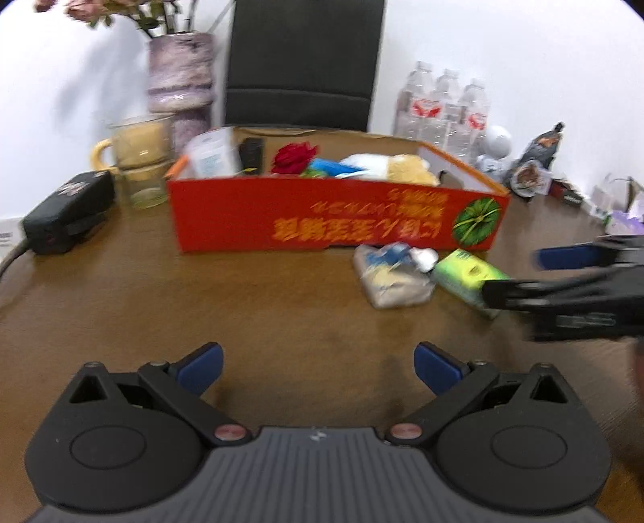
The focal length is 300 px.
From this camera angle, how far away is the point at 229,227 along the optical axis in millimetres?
237

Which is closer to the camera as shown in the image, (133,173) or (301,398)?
(301,398)

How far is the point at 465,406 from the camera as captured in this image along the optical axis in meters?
0.068

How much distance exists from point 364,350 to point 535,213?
504 millimetres

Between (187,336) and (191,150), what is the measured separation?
173mm

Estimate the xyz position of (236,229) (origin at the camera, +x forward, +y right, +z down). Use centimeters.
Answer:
(23.9, -6.9, -3.4)

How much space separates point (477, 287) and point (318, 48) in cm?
43.4

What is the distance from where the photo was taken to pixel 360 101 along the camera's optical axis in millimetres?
451

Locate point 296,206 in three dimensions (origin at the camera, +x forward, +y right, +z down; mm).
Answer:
(234, -19, -51)

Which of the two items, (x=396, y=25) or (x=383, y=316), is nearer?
(x=383, y=316)

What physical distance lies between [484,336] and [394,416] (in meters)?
0.104

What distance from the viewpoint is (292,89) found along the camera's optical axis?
1.423 feet

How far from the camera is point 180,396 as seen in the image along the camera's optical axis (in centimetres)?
7.2

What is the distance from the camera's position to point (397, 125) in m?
0.573

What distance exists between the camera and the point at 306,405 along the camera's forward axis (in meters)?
0.148

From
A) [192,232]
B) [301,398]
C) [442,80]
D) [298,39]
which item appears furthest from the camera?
[442,80]

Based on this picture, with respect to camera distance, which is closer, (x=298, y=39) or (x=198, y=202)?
(x=198, y=202)

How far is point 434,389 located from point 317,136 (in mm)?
392

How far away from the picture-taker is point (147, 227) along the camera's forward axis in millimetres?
280

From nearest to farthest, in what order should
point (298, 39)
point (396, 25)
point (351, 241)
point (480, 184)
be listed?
point (351, 241) → point (480, 184) → point (298, 39) → point (396, 25)

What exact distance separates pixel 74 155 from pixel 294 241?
0.704 meters

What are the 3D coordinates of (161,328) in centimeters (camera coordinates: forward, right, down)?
(17.7, -10.5, 3.8)

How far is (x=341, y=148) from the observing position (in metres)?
0.426
